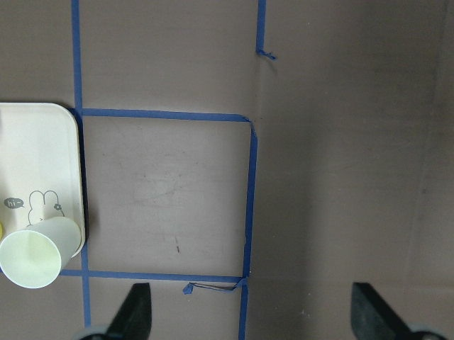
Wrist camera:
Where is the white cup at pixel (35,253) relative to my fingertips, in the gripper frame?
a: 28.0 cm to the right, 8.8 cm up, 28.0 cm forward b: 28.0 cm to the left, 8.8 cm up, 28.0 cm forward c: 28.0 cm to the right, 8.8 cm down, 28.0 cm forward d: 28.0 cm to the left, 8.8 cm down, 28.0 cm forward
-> d: 28.0 cm to the left, 8.8 cm down, 28.0 cm forward
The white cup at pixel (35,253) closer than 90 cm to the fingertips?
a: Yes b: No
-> a: Yes
